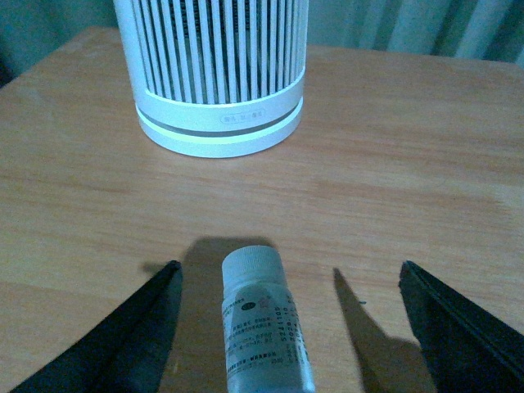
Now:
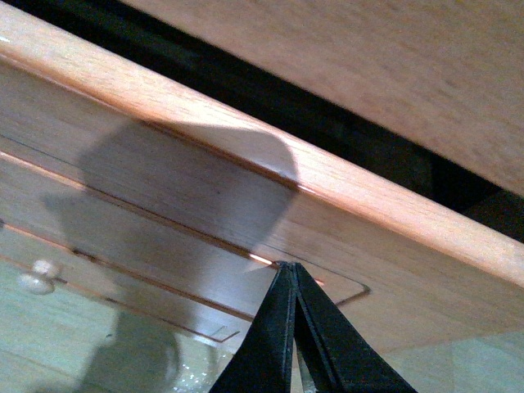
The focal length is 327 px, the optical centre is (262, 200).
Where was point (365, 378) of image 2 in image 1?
on the gripper
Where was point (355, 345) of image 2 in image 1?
on the gripper
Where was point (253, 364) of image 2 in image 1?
on the gripper
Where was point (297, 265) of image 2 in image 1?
on the gripper
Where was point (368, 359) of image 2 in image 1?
on the gripper
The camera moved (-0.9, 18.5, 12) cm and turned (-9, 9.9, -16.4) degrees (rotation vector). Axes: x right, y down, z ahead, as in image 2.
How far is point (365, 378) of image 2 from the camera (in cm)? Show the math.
In image 1: it moves with the camera, so can't triangulate
Depth by eye ~ 5.9 cm
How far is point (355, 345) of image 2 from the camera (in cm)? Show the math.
In image 1: it moves with the camera, so can't triangulate
Depth by eye ~ 6.7 cm
